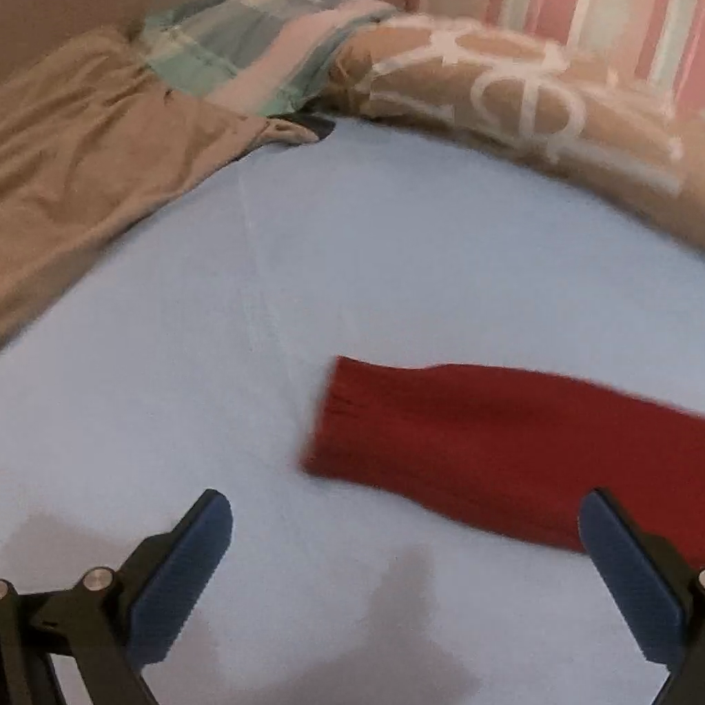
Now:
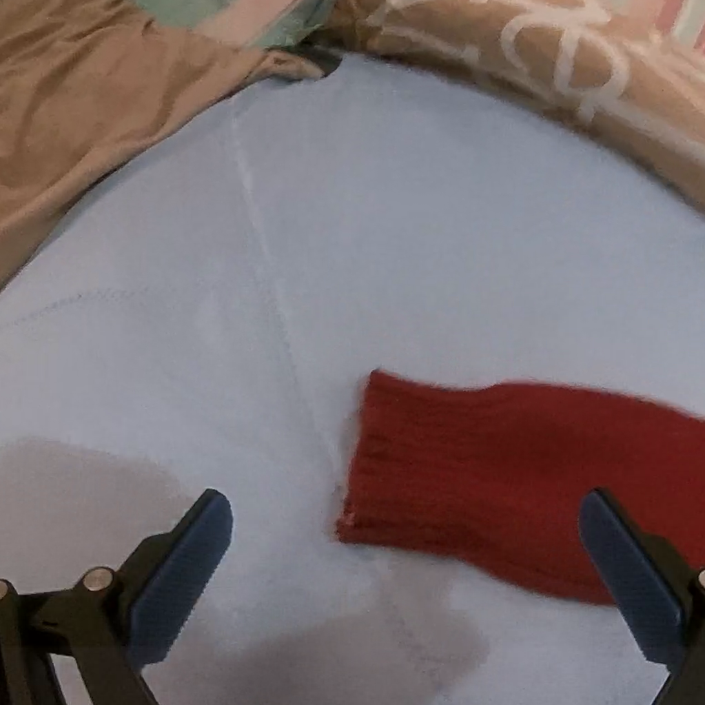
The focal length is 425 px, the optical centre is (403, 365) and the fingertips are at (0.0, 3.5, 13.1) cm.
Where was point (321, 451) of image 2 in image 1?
[302, 424]
